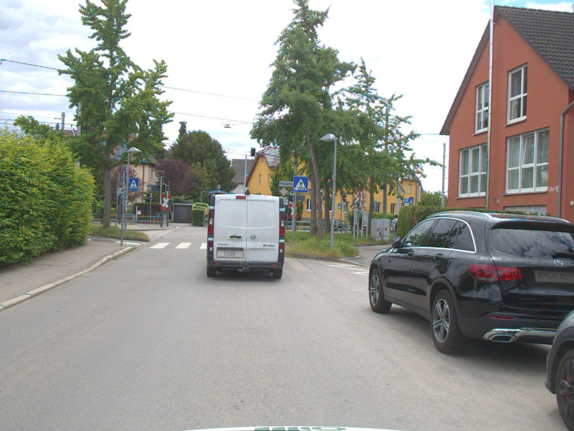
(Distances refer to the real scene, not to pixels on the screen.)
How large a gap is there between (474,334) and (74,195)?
49.3ft

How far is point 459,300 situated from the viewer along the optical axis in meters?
6.61

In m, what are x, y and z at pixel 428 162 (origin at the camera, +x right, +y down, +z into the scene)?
(9.82, -3.52, 40.42)

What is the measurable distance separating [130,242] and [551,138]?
17.3m

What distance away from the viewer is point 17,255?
1398cm

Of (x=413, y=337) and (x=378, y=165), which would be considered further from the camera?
(x=378, y=165)

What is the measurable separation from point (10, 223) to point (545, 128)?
60.2 ft

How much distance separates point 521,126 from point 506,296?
61.4ft

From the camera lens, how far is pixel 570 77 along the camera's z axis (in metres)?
20.0

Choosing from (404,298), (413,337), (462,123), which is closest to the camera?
(413,337)

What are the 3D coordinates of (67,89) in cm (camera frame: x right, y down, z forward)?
(-1103, -600, 2872)

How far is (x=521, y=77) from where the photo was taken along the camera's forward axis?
23.4 m

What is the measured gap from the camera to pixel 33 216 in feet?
50.3

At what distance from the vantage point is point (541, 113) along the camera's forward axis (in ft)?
71.6

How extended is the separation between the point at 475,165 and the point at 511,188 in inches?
148

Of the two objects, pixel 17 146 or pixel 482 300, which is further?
pixel 17 146

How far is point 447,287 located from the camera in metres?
7.24

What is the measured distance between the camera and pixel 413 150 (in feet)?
135

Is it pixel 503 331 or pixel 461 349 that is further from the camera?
pixel 461 349

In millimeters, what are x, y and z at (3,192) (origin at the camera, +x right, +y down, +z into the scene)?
(-6564, -508, 13196)

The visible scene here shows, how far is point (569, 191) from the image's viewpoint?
20.2 metres

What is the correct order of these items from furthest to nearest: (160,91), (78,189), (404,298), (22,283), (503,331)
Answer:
(160,91) → (78,189) → (22,283) → (404,298) → (503,331)

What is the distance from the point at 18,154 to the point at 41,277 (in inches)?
130
